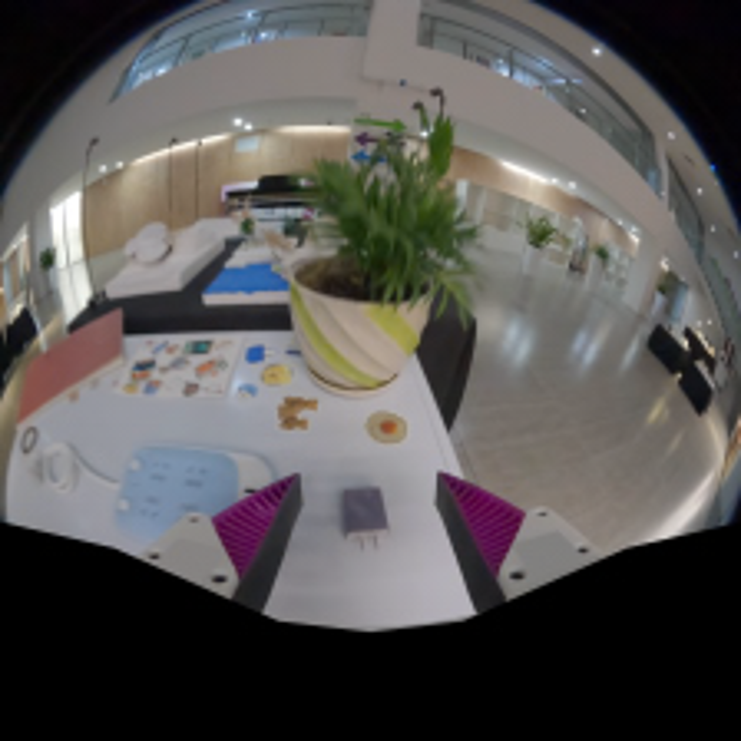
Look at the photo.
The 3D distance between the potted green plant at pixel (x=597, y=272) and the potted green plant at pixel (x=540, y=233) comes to 203 centimeters.
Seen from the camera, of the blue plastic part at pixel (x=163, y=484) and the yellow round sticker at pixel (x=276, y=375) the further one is the yellow round sticker.
